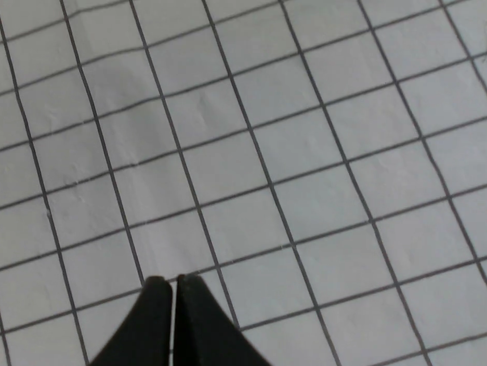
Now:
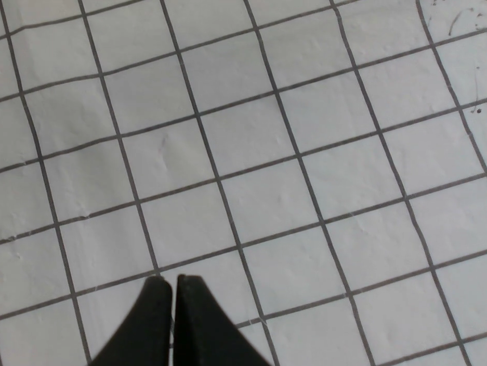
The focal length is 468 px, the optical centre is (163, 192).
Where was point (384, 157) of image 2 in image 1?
[401, 103]
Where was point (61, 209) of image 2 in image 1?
[114, 158]
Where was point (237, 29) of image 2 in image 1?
[263, 2]
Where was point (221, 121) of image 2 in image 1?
[251, 79]
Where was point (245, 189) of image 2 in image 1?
[275, 136]
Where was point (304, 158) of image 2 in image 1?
[328, 107]
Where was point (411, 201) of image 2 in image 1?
[428, 140]
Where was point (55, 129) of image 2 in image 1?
[108, 93]
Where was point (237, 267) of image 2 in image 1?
[269, 202]
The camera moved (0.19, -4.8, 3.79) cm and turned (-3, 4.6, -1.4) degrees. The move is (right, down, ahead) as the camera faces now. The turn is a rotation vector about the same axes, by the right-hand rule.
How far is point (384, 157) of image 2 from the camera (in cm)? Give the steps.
Same point in image 1: (401, 103)
Lens distortion: small
Corrected for the turn = (401, 103) rotated by (3, -4.6, 1.4) degrees = (360, 86)
Parallax in y = 86 - 157 = -71 px
Pixels from centre = 86 - 192 = -106 px
Depth = (focal length × move down - pixels from centre × move ahead) / parallax = (468 × (-4.8) - (-106) × 3.79) / (-71) = (-2246.4 - (-401.74)) / (-71) = -1844.66 / (-71) = 26.0 cm
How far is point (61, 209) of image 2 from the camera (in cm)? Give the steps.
Same point in image 1: (114, 158)
Lens distortion: small
Corrected for the turn = (114, 158) rotated by (3, -4.6, 1.4) degrees = (76, 131)
Parallax in y = 131 - 209 = -78 px
Pixels from centre = 131 - 192 = -61 px
Depth = (focal length × move down - pixels from centre × move ahead) / parallax = (468 × (-4.8) - (-61) × 3.79) / (-78) = (-2246.4 - (-231.19)) / (-78) = -2015.21 / (-78) = 25.8 cm
